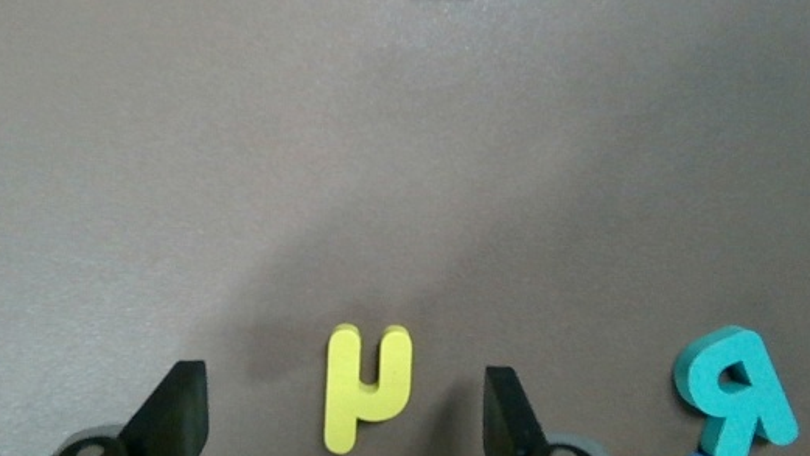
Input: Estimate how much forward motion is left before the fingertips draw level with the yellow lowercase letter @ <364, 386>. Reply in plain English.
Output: Along where the gripper points, the separation between its tips and the yellow lowercase letter @ <364, 386> is 0.006 metres.
